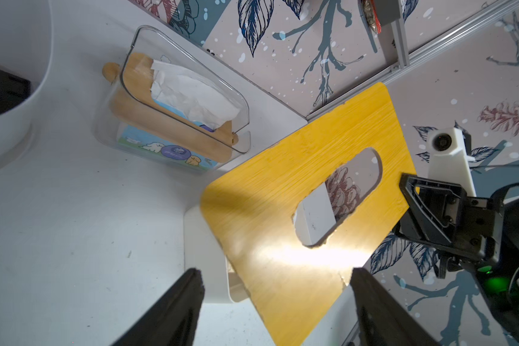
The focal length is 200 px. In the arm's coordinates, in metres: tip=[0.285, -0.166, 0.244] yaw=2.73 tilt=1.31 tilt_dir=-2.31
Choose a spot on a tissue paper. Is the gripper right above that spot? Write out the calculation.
Tissue paper: pixel (186, 91)
Spot straight below the gripper: (103, 309)
Error right in the image ≈ -0.039 m, after correcting for the viewing angle (in raw pixels, the point is right of the landing spot)
Error up in the image ≈ 0.222 m
Image right, in the arm's axes = (cos(yaw), sin(yaw)) = (cos(2.73), sin(2.73)) = (-0.916, 0.400)
Image up, in the arm's axes = (-sin(yaw), cos(yaw)) = (-0.400, -0.916)
Move = error right × image right + error up × image up = -0.039 × (-0.916, 0.400) + 0.222 × (-0.400, -0.916) = (-0.053, -0.219) m
Target = tip + move = (0.285, -0.166) + (-0.053, -0.219) = (0.232, -0.385) m
Distance to move = √((-0.053)² + (-0.219)²) = 0.225 m
Lined up (within 0.02 m)? 0.225 ≥ 0.02, so no
